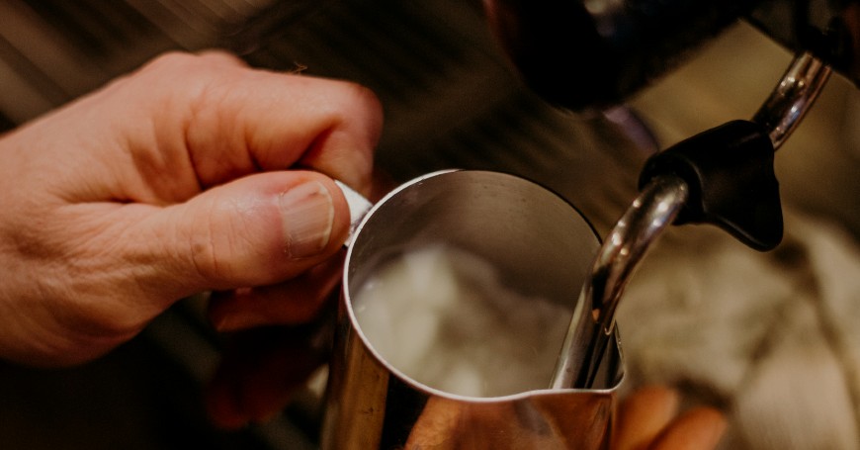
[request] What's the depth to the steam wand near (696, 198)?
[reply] 36.0 cm
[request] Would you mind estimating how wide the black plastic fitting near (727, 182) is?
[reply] 3.4 cm
